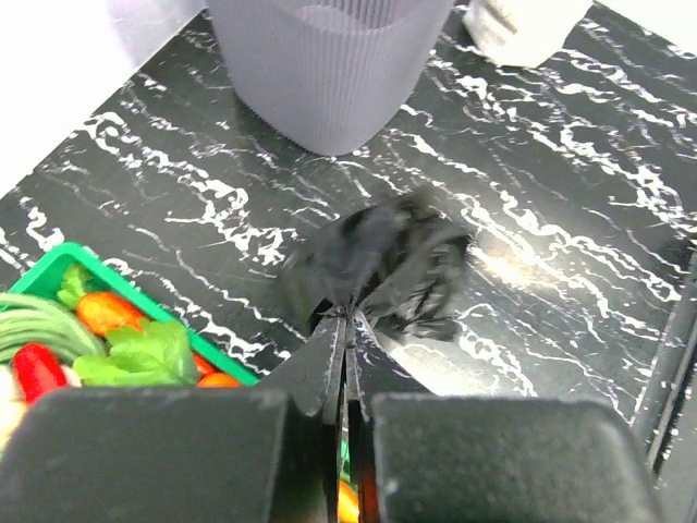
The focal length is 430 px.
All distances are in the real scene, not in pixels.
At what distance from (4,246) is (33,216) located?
4.1cm

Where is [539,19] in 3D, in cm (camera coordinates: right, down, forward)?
(22.9, -29.7, 50.6)

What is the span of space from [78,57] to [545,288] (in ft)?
1.876

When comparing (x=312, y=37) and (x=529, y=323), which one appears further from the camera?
(x=529, y=323)

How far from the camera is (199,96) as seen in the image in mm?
520

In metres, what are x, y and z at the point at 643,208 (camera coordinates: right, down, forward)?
(0.374, -0.072, 0.536)

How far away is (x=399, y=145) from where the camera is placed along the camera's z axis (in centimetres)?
52.7

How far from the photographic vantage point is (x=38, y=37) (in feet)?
1.309

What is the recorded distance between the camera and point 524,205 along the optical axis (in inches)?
20.46

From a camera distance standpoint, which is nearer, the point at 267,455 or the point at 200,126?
the point at 267,455

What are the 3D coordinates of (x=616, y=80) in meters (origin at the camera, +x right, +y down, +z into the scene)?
(0.378, -0.262, 0.595)

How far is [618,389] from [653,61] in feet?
1.581

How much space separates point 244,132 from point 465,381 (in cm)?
38.3

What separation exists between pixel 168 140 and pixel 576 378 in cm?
53.8

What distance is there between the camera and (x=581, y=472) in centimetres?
3.4

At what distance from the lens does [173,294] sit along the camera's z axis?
1.462 feet

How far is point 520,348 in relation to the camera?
0.466 metres

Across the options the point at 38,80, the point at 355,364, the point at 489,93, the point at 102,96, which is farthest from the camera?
the point at 489,93

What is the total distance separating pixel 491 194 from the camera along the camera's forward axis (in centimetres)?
52.0

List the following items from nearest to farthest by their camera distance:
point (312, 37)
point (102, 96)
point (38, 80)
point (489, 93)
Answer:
1. point (312, 37)
2. point (38, 80)
3. point (102, 96)
4. point (489, 93)

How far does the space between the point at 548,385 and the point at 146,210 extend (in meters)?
0.481

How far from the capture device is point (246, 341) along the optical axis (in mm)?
439

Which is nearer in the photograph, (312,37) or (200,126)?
(312,37)
